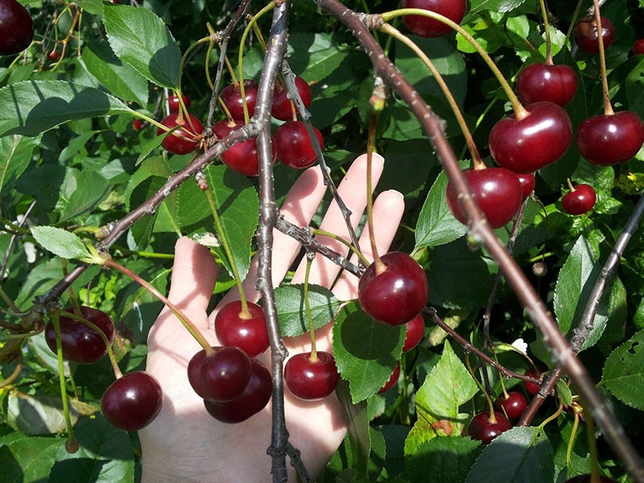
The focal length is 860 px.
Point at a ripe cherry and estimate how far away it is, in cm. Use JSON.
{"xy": [531, 138], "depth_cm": 24.3}
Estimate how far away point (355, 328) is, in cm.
30.1
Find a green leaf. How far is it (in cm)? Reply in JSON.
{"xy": [365, 350], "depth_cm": 29.8}
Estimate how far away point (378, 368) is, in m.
0.296
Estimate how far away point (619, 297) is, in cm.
36.7
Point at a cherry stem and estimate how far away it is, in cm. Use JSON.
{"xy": [475, 45], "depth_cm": 23.1}
